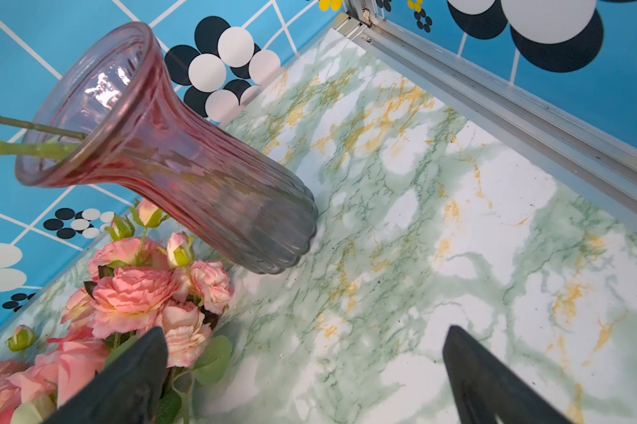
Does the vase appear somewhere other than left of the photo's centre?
No.
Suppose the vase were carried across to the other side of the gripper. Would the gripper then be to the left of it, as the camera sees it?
Yes.
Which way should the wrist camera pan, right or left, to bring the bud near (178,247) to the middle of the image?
Left.
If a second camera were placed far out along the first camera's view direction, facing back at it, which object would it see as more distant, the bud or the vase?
The vase.
